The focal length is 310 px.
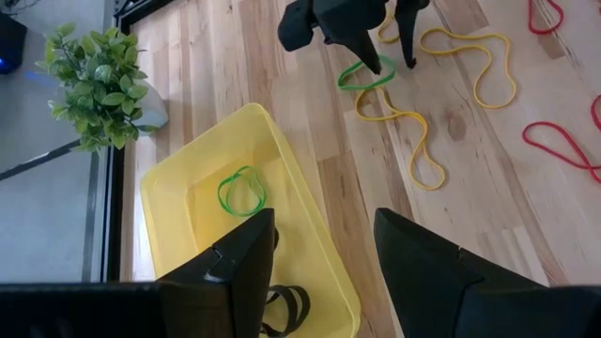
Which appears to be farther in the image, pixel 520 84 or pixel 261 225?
pixel 520 84

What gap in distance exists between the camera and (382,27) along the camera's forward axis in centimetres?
37.5

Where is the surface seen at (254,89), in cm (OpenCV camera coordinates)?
(-6.8, -11.6, 42.9)

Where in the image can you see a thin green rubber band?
(242, 192)

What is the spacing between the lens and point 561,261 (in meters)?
0.251

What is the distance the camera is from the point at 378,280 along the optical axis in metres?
0.302

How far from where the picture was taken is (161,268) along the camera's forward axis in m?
0.345

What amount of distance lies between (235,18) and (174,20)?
14.3 cm

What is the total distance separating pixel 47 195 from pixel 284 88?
2.425 meters

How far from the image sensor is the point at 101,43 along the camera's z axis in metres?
0.381

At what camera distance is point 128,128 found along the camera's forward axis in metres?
0.397

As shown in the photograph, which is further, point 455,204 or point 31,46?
point 31,46

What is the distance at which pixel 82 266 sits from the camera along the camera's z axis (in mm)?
1769

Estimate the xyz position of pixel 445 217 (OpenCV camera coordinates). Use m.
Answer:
(0.138, 0.044, 0.294)

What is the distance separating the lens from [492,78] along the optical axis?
30.9cm

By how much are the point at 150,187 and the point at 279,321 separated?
0.739ft

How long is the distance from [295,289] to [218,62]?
0.355 metres

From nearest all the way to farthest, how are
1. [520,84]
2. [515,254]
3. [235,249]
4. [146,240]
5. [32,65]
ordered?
[235,249]
[515,254]
[520,84]
[146,240]
[32,65]
